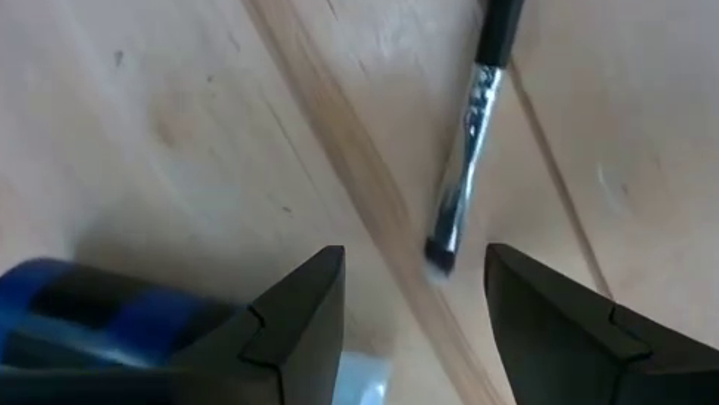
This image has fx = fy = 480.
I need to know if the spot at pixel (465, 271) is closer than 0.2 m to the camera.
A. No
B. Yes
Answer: B. Yes
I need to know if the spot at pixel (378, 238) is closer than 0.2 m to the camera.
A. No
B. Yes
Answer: B. Yes
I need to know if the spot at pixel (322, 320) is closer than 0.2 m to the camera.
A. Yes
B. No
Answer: A. Yes
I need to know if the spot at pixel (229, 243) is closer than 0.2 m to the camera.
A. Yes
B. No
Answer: A. Yes
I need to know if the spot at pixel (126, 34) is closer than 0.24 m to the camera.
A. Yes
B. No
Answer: A. Yes
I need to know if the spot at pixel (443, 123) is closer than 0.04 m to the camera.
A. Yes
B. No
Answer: B. No
